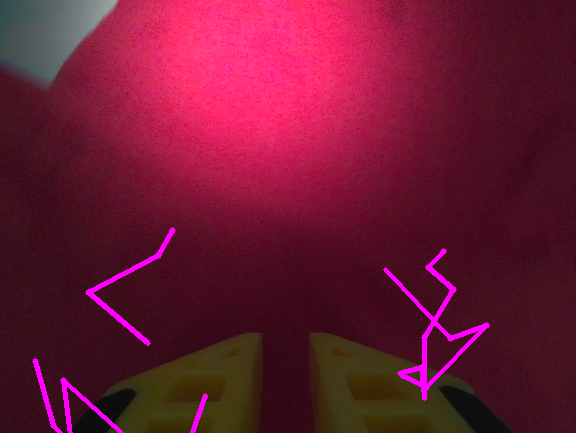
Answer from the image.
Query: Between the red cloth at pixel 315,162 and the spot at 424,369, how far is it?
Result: 2.6 inches
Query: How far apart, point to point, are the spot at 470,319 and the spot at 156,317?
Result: 4.0 inches
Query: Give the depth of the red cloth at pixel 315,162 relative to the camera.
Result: 4.5 inches
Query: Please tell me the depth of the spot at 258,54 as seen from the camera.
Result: 4.4 inches
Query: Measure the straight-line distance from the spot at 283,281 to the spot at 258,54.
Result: 2.9 inches
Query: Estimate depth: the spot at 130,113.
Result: 4.2 inches
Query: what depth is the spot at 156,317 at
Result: 4.0 inches
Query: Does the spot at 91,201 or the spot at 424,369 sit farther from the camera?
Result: the spot at 91,201
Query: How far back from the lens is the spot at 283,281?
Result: 4.3 inches
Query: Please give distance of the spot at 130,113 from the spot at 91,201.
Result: 1.1 inches
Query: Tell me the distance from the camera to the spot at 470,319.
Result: 4.7 inches
